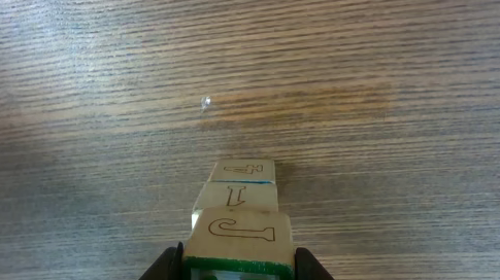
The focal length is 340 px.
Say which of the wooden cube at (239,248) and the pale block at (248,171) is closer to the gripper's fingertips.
The wooden cube
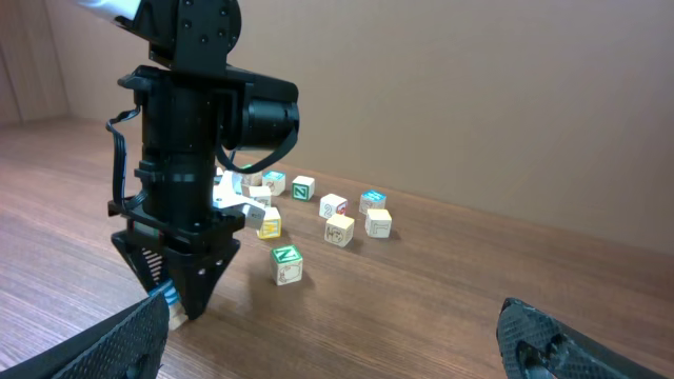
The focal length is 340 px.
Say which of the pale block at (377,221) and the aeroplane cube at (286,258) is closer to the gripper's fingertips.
The aeroplane cube
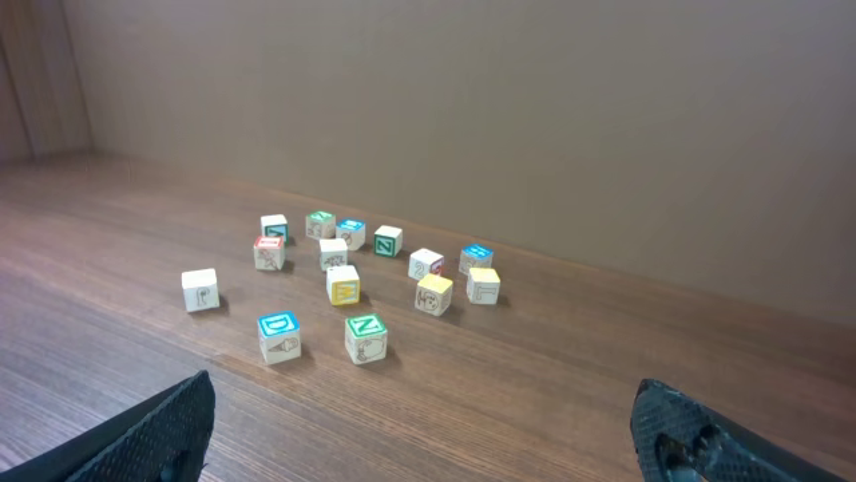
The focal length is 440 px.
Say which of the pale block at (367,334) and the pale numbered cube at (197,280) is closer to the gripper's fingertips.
The pale block
